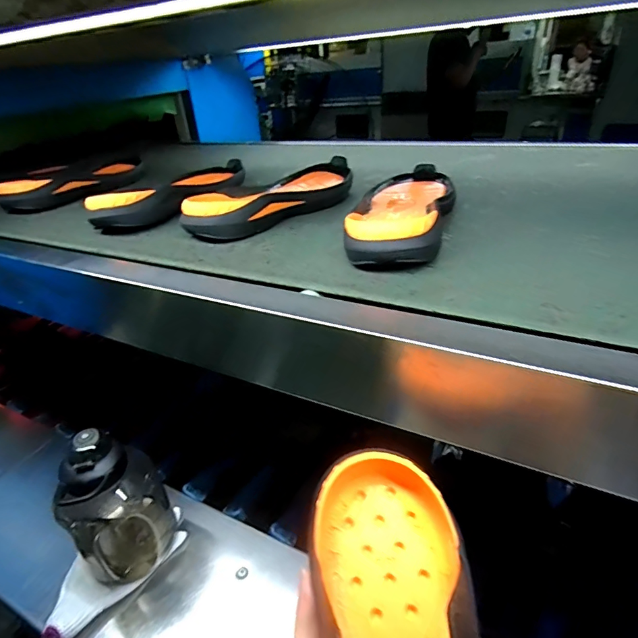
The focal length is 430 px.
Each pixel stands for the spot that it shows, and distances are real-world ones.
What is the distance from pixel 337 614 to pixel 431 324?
0.715ft

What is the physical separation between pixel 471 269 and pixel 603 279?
115mm

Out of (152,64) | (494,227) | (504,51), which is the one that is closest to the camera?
(494,227)

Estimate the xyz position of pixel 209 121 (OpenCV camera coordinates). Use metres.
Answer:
(-0.338, -0.610, 1.317)

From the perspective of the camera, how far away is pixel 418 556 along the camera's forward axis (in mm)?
294

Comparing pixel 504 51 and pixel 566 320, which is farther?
pixel 504 51

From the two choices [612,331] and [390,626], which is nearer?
[390,626]

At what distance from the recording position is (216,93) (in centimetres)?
126.8

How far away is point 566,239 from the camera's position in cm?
46.9

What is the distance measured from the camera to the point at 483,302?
0.372 meters

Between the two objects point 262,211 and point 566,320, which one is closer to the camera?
point 566,320

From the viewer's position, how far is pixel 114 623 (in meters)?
0.553

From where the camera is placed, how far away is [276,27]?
1233 millimetres

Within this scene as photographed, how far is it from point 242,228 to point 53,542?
570 mm

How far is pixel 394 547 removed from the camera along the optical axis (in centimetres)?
29.9

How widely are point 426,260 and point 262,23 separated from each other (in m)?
1.109

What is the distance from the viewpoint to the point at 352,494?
0.321m

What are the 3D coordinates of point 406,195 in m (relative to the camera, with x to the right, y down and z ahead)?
(0.123, -0.174, 0.600)

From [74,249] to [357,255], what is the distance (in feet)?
1.318

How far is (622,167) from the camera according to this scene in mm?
700

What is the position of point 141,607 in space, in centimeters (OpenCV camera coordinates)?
(-24.8, 40.3, 59.6)

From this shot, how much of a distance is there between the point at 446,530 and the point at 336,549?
77mm

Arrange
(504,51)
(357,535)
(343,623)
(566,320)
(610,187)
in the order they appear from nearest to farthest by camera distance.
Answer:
(343,623) → (357,535) → (566,320) → (610,187) → (504,51)
